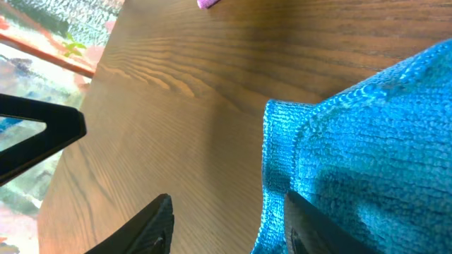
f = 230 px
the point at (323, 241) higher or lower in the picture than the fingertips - Lower.
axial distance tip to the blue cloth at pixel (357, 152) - 15 mm.
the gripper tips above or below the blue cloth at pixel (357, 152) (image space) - Below.
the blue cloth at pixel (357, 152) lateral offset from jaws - Right: 59 mm.
